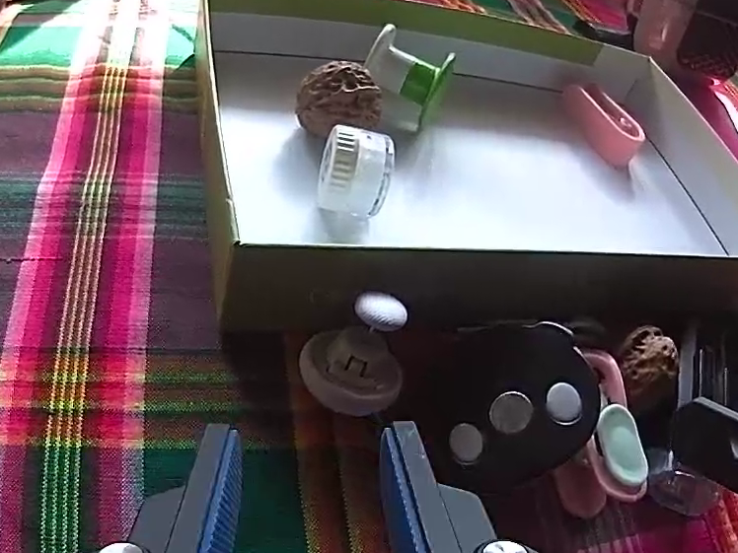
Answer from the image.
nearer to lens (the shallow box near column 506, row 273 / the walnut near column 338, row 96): the shallow box
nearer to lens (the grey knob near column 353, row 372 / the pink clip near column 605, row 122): the grey knob
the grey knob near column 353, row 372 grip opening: 0.9 inches
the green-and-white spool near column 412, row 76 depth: 8.8 inches
